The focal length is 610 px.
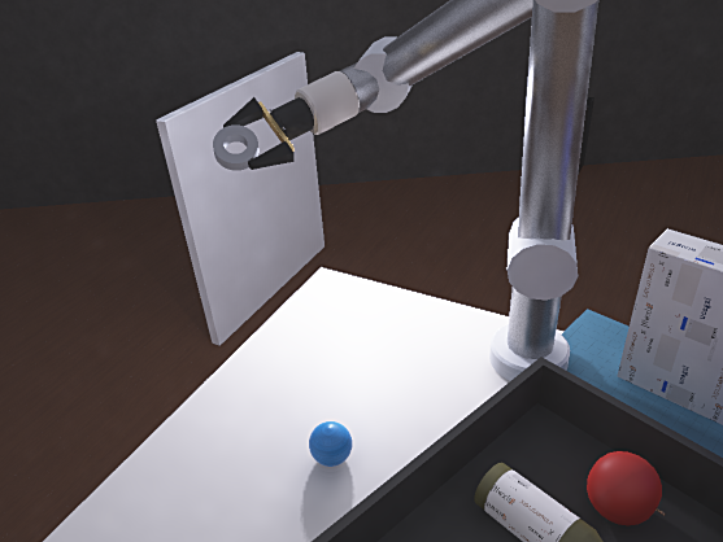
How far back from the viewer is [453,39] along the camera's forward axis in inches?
29.65

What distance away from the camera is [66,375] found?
228.2 cm

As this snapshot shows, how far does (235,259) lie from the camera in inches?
92.05

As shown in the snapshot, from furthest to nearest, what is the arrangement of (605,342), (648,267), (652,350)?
(605,342)
(652,350)
(648,267)

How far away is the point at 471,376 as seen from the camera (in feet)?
3.014

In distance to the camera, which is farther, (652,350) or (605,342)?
(605,342)

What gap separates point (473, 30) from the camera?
727 millimetres

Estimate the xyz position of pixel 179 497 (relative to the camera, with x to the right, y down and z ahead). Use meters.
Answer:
(-0.231, 0.287, 0.767)

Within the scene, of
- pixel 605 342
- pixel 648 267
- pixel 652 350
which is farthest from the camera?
pixel 605 342

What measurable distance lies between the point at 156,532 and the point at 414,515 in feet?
1.021

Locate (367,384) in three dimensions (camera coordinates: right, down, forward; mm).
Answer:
(10, 170, 916)

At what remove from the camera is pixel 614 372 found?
2.986 ft

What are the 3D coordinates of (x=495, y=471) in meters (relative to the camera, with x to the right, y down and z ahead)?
(0.153, 0.230, 0.705)

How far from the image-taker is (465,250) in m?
2.848

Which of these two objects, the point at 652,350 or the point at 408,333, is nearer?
the point at 652,350

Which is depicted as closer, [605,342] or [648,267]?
[648,267]

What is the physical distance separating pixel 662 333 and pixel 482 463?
0.969 ft

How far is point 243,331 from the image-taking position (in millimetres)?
2445

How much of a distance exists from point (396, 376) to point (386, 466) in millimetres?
165

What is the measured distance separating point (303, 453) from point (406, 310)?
0.339 m

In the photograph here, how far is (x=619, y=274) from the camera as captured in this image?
8.627ft

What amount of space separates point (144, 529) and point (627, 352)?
68.2 centimetres

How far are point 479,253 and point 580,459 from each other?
208.2 cm
